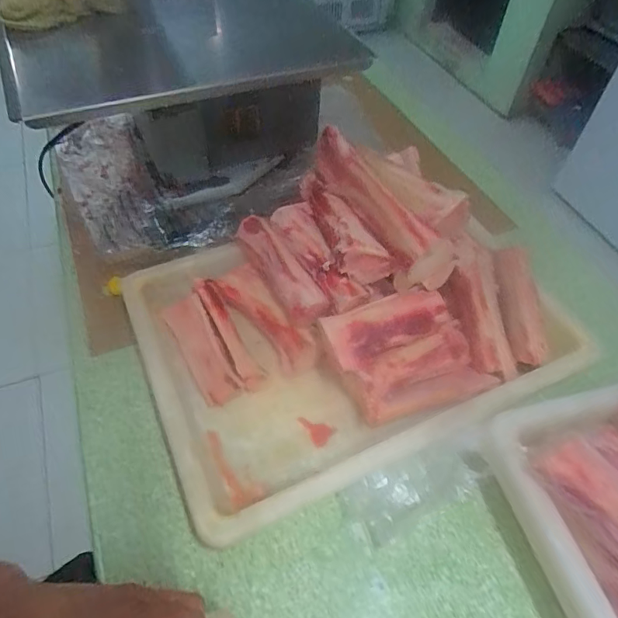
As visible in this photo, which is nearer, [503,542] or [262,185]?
[503,542]

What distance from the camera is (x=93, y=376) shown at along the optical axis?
2.303 ft

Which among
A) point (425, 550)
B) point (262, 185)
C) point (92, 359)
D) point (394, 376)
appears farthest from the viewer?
point (262, 185)

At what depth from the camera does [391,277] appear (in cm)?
65.8

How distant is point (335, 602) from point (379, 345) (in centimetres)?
31.1

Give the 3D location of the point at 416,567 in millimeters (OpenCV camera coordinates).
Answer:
(127, 306, 559)

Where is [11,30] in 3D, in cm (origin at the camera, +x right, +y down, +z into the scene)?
(-45.5, -42.5, 72.1)

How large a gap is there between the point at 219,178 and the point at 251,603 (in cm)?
71.3

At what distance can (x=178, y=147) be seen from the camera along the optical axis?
109.1 centimetres

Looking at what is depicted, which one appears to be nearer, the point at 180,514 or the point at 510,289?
the point at 180,514

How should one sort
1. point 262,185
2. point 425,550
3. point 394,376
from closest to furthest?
point 425,550, point 394,376, point 262,185

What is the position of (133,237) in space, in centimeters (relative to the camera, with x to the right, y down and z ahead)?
(-32.1, -13.2, 86.4)

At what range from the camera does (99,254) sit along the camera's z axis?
2.698 feet

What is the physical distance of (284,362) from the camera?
0.708 metres

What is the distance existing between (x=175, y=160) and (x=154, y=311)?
1.690 feet

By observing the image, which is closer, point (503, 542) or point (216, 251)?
point (503, 542)

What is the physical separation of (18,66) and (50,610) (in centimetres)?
84.1

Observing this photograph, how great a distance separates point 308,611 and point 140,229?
663 mm

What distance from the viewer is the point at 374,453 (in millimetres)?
572

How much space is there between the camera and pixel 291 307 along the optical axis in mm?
665

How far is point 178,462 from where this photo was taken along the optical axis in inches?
21.65

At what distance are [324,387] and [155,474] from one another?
0.258 meters

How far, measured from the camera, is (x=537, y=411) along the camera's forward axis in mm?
596
